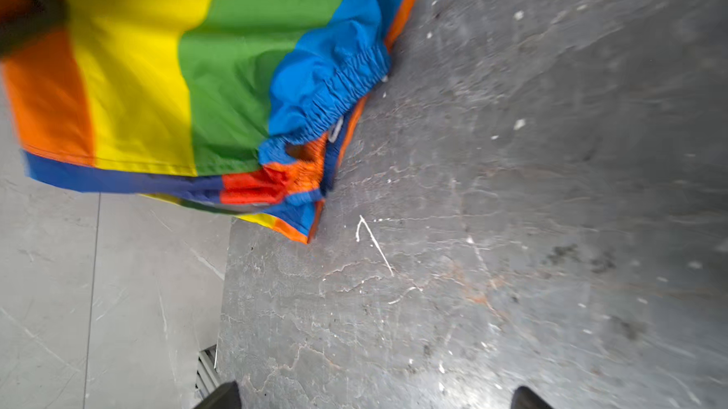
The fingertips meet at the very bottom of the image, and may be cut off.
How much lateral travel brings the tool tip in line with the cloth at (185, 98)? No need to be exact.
left by 15 centimetres
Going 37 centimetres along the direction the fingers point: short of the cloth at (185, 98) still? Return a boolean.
false
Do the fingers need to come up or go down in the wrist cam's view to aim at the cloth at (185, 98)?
up
